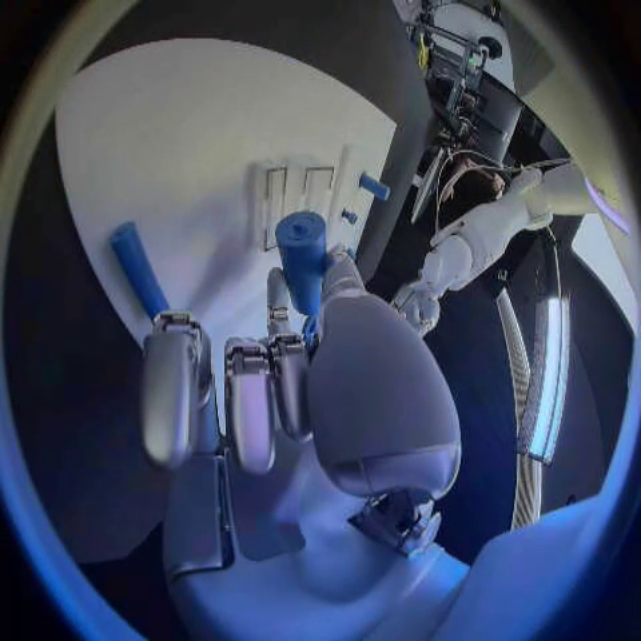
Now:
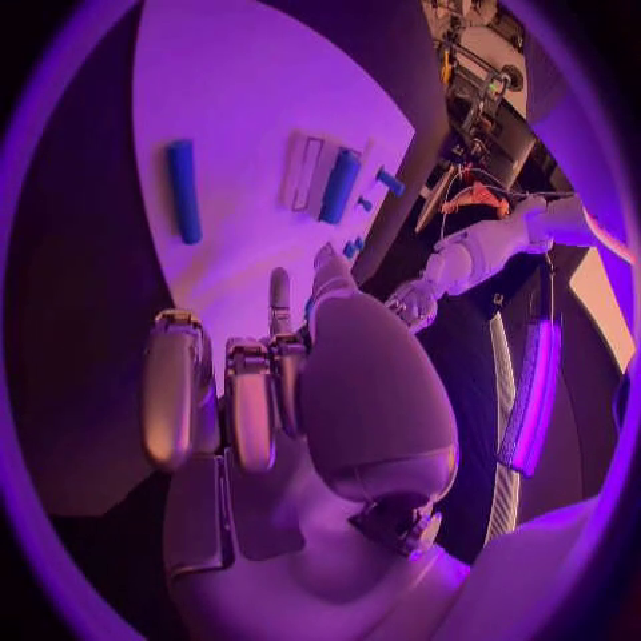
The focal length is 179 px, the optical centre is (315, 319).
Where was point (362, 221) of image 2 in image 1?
[348, 235]
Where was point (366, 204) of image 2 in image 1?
[351, 217]
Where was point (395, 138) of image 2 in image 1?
[375, 137]
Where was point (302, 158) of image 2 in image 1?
[264, 194]
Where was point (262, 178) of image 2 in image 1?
[223, 227]
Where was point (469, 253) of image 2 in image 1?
[467, 243]
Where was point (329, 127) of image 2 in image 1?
[292, 148]
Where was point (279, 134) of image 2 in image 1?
[233, 175]
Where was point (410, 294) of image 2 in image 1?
[410, 297]
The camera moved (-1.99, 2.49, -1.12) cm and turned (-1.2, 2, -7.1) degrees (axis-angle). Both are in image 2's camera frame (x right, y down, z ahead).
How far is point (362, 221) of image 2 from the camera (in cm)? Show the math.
Match in image 1: (348, 235)
Lens distortion: too large to triangulate
Depth ≈ 30.6 cm
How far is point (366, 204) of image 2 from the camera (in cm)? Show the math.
Match in image 1: (351, 217)
Lens distortion: too large to triangulate
Depth ≈ 23.1 cm
